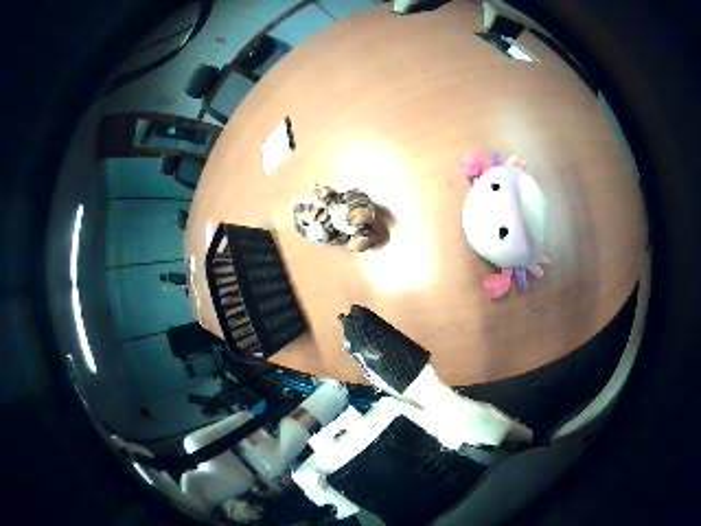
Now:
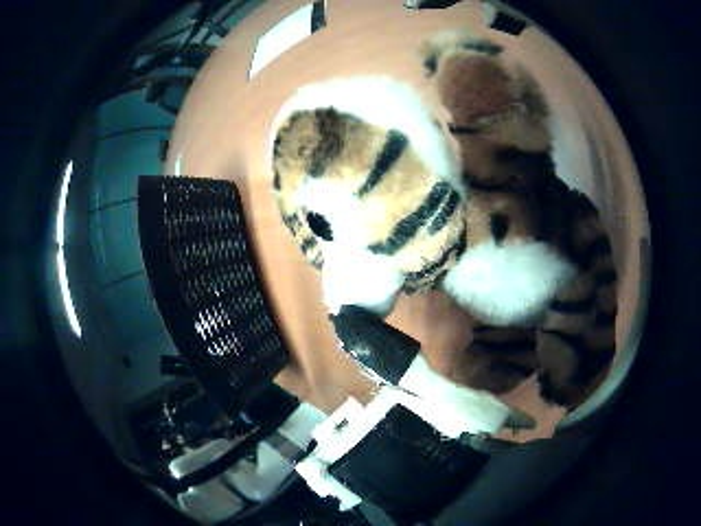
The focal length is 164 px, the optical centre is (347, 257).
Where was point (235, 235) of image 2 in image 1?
[272, 253]
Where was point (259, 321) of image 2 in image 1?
[285, 296]
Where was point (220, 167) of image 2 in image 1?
[256, 224]
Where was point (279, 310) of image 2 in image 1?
[296, 289]
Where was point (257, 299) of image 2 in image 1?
[284, 284]
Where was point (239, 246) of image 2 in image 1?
[274, 258]
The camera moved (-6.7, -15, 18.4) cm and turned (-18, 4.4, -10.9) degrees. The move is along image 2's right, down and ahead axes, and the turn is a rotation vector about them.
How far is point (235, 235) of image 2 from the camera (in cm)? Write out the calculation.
Same point in image 1: (272, 253)
Lens distortion: too large to triangulate
Estimated depth ≈ 19.2 cm
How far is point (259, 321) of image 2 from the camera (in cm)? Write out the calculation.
Same point in image 1: (285, 296)
Lens distortion: too large to triangulate
Estimated depth ≈ 20.6 cm
